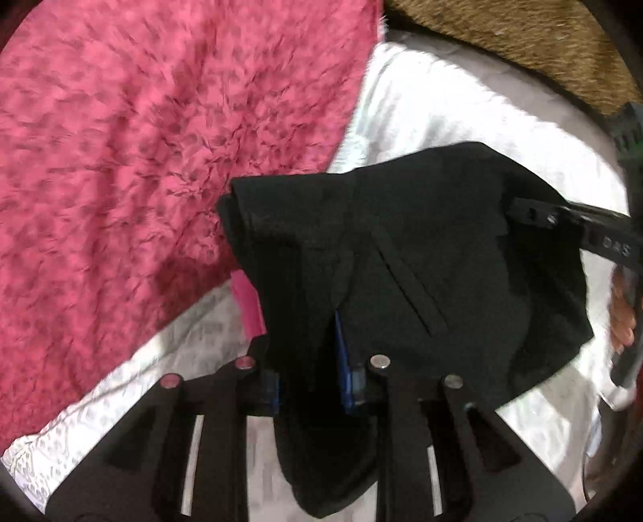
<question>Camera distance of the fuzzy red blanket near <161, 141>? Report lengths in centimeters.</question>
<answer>around 13.8 centimeters</answer>
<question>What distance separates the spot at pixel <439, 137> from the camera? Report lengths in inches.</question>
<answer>around 11.9 inches</answer>
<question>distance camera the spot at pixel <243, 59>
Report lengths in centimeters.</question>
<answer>around 15.0 centimeters</answer>
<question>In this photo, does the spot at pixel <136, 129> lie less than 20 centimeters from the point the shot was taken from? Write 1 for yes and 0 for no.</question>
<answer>1</answer>
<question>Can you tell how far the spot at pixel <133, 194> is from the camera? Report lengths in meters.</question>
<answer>around 0.137 meters</answer>
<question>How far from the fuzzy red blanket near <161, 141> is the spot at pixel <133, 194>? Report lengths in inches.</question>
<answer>around 1.7 inches</answer>
